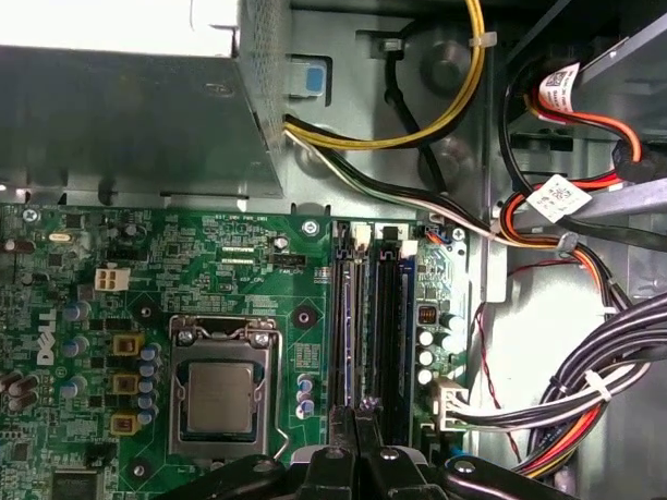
How far is the spot at pixel column 266, row 138 from the CPU seen at column 219, row 395? Measure in cm.
Answer:
about 13.1 cm
Please report the distance between the lens and the spot at pixel column 266, row 138. Measure in cm.
Answer:
about 12.0 cm
At what distance from the camera does the CPU seen at column 219, row 395 appear? Measure in cm.
Answer:
about 19.9 cm
What's the depth to the spot at pixel column 557, row 474? Measure in cm.
Answer:
about 16.4 cm
Is the spot at pixel column 199, row 165 farther from the camera than the spot at pixel column 364, row 129, or is it the other way around?
Answer:
the spot at pixel column 364, row 129
Camera distance of the spot at pixel column 85, row 112? Measure in cm.
Answer:
about 9.8 cm
Compute the norm of the vector from the spot at pixel column 306, row 416 to the spot at pixel column 557, row 474. Measure in cm.
Answer:
about 10.8 cm
What depth would a depth sensor at the camera report for the spot at pixel column 306, row 416? Measure in cm.
Answer:
about 20.7 cm
